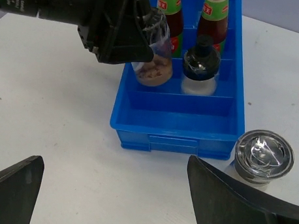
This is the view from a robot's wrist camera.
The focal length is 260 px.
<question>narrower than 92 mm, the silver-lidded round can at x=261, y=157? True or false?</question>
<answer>True</answer>
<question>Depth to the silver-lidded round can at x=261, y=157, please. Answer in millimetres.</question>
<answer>290 mm</answer>
